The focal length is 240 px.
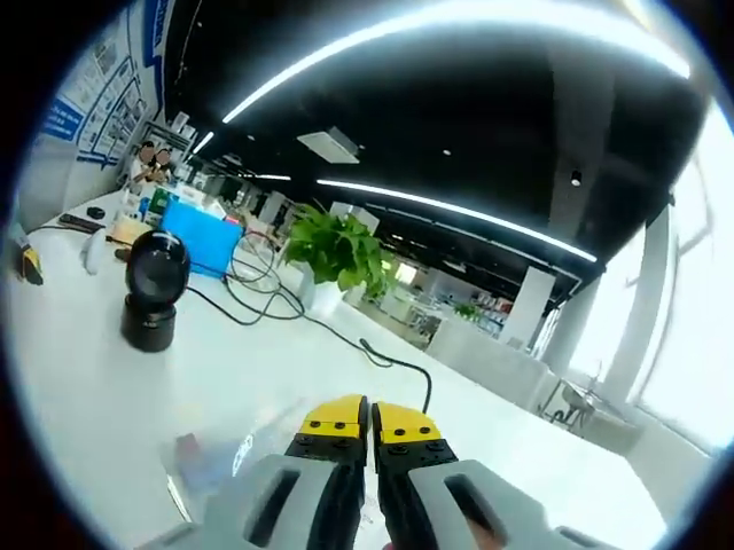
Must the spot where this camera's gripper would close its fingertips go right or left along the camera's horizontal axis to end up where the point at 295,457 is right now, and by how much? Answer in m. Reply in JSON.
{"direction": "left", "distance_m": 0.037}

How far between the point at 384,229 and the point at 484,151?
343.6 centimetres

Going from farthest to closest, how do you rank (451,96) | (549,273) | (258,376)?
1. (549,273)
2. (451,96)
3. (258,376)

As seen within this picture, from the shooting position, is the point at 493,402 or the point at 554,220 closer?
the point at 493,402

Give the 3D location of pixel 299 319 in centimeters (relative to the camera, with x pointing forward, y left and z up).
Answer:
(60.1, 21.1, -9.3)

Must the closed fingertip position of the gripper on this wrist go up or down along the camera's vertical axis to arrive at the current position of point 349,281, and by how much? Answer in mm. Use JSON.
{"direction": "up", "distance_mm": 61}

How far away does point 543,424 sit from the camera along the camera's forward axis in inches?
20.84

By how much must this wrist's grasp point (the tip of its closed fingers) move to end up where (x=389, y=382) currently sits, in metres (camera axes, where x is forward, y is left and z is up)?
(0.351, -0.005, -0.151)

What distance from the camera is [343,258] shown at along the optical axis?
2.148 feet

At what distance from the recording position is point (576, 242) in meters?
2.84

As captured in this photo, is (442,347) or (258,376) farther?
(442,347)

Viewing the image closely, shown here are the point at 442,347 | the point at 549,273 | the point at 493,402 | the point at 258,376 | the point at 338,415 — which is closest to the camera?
the point at 338,415

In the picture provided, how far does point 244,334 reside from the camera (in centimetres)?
37.3

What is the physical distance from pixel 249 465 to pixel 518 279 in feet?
18.78

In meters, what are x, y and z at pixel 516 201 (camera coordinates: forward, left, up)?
(2.935, -1.915, 1.168)

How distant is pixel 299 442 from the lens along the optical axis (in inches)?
2.63

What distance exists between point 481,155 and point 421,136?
2.597ft

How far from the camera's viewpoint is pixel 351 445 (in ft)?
0.22

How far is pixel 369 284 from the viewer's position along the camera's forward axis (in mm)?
691

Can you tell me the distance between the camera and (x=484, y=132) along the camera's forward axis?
6.819 ft

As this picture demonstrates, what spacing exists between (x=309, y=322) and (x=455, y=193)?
12.086 ft

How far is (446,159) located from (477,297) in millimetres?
3241

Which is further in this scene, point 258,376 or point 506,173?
point 506,173

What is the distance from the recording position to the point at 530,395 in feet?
2.20

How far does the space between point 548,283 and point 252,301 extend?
542.3cm

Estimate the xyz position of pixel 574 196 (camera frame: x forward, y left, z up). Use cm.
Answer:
(209.4, -229.8, 103.9)

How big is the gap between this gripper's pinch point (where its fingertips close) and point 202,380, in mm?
241
